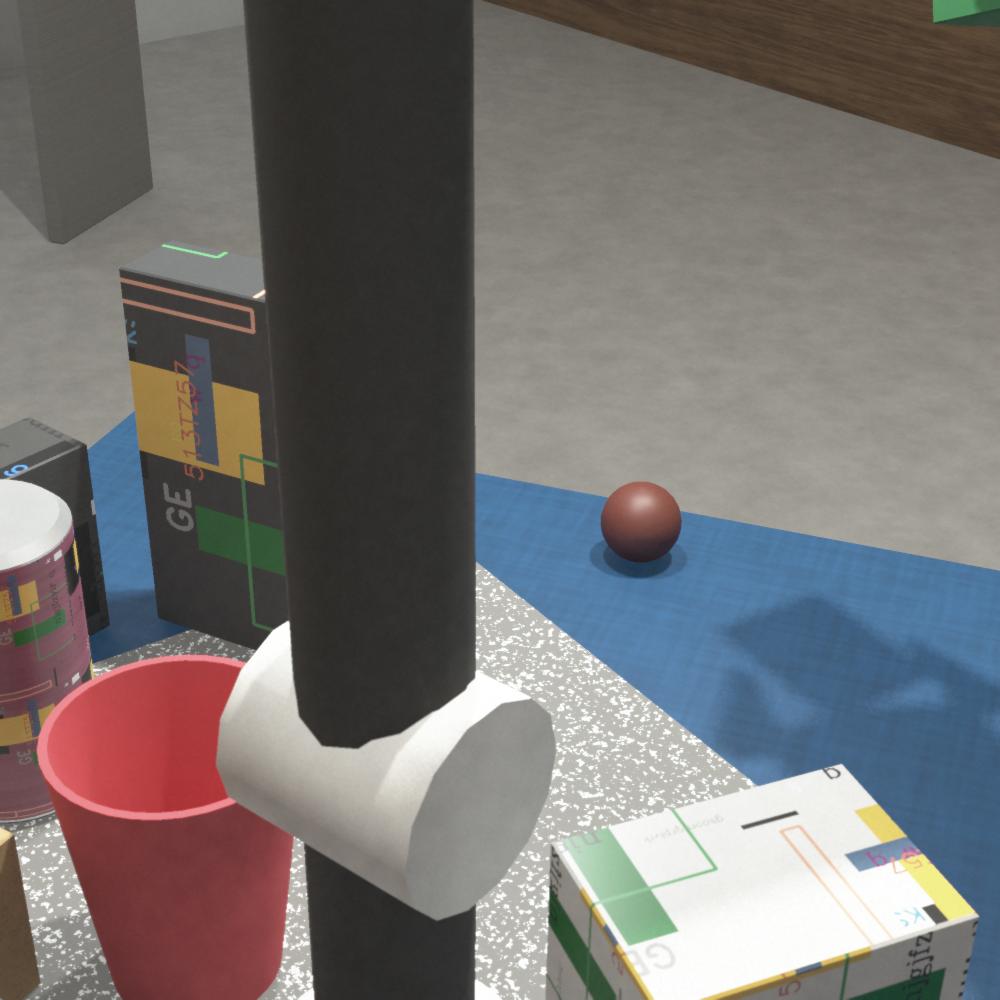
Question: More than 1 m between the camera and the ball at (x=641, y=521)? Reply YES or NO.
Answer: NO

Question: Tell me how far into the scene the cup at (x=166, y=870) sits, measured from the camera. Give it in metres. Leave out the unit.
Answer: 0.521

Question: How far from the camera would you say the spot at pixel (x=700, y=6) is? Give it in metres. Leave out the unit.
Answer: 3.943

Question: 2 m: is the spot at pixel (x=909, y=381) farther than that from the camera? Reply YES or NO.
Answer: YES

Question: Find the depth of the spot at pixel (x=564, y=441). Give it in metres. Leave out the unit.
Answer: 2.366

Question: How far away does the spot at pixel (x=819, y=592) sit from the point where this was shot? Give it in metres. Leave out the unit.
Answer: 0.806

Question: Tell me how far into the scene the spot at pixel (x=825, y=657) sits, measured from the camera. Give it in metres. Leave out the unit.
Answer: 0.760

